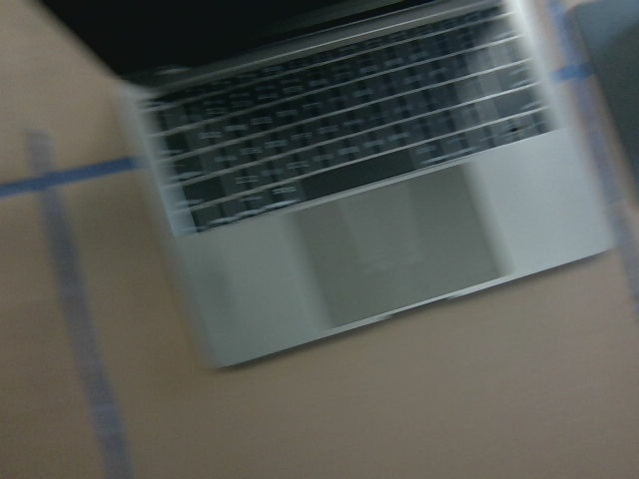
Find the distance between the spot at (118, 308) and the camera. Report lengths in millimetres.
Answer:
approx. 311 millimetres
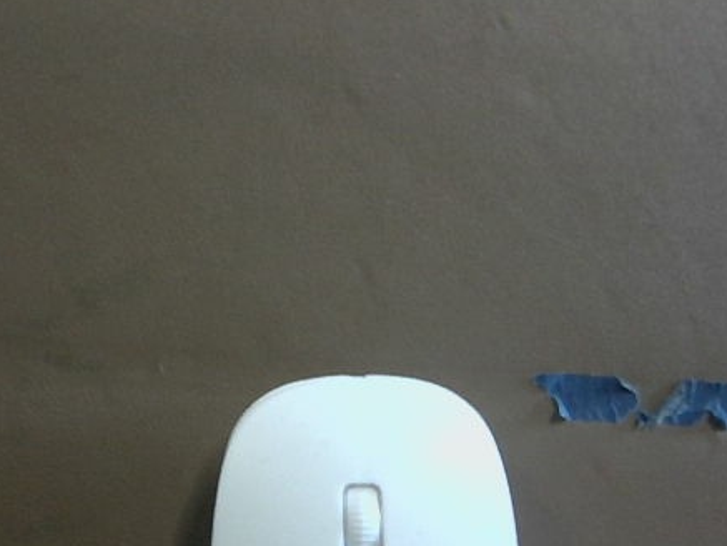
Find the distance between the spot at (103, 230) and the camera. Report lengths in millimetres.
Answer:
approx. 167 millimetres
